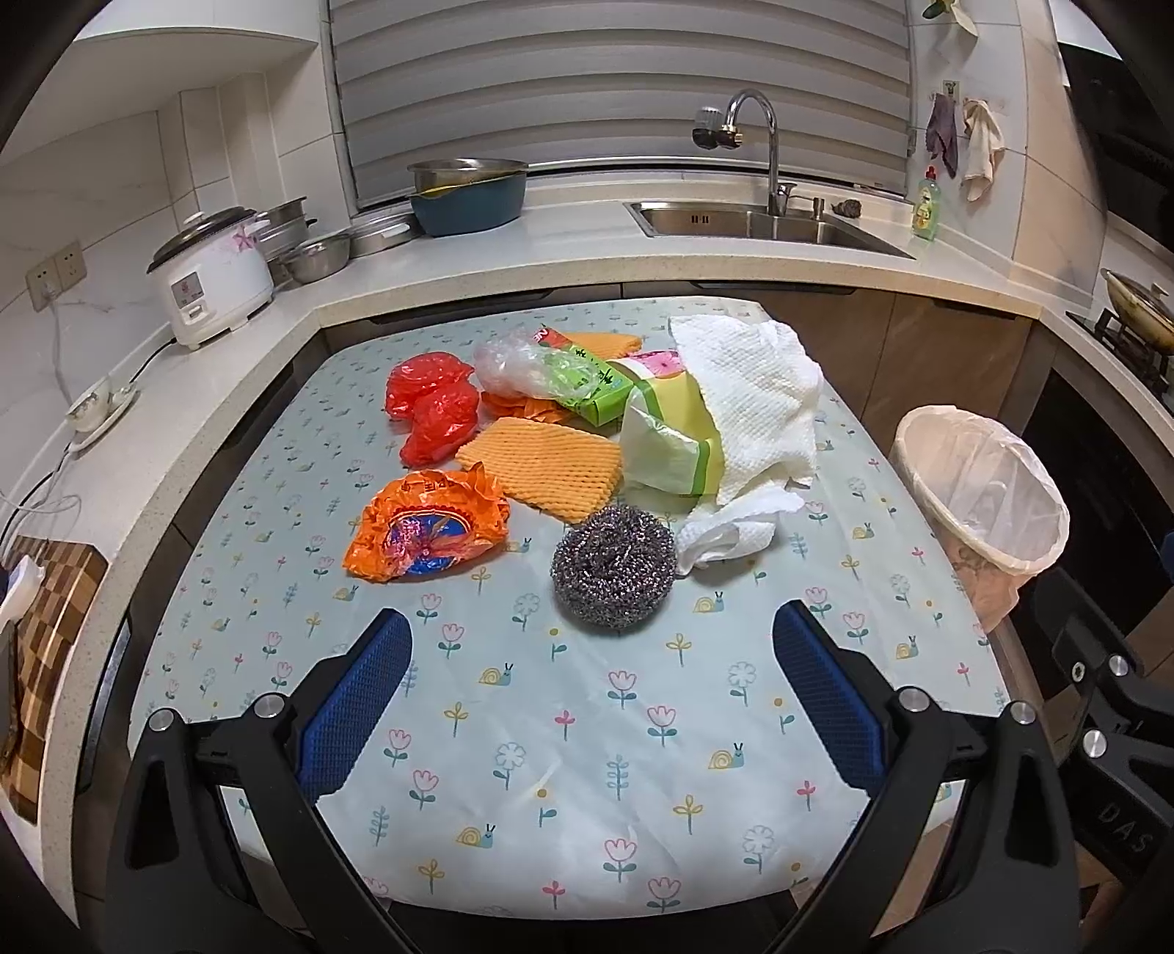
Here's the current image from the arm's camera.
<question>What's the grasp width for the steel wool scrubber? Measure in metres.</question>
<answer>0.073 metres</answer>
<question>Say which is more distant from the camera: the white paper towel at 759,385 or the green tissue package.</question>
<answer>the green tissue package</answer>
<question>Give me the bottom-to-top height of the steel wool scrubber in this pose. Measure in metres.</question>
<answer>0.044 metres</answer>
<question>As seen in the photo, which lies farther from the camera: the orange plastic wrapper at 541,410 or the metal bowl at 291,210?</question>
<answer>the metal bowl</answer>
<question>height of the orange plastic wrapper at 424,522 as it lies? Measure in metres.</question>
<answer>0.030 metres</answer>
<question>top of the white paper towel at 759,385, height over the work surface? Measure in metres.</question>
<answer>0.104 metres</answer>
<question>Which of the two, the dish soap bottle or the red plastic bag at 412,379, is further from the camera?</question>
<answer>the dish soap bottle</answer>
